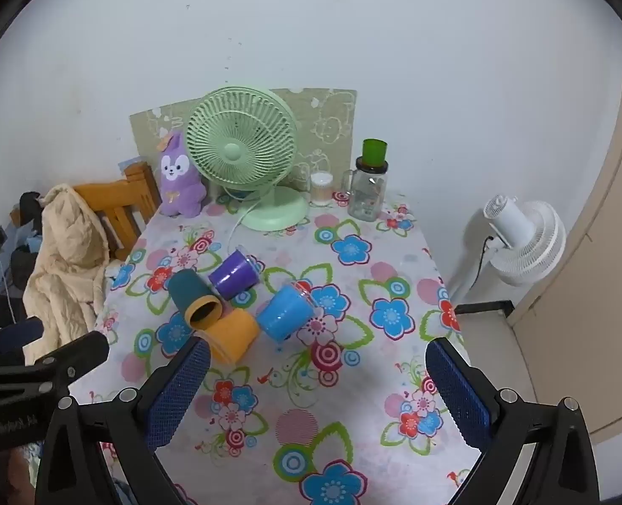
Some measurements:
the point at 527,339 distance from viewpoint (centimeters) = 98.0
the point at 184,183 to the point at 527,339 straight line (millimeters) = 1663
